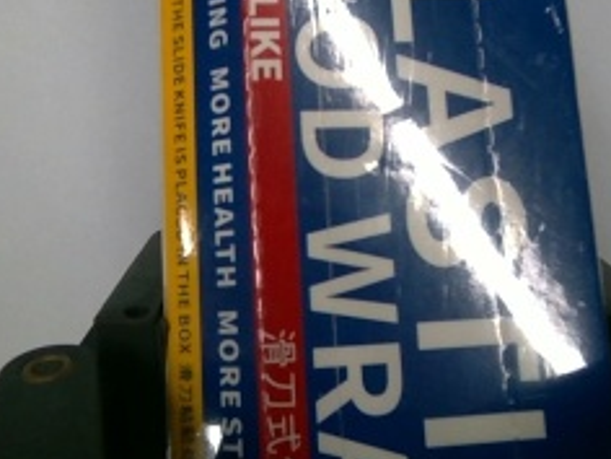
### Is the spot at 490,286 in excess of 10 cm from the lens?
no

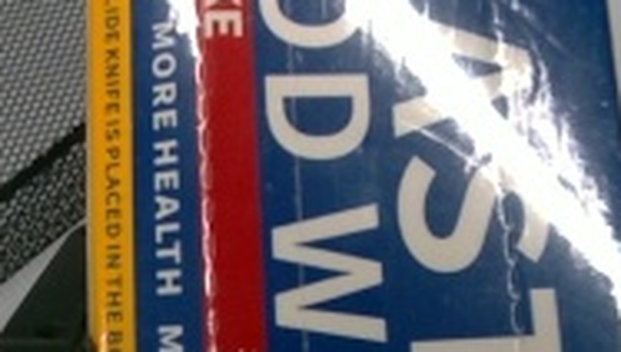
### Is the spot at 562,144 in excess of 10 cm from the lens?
no

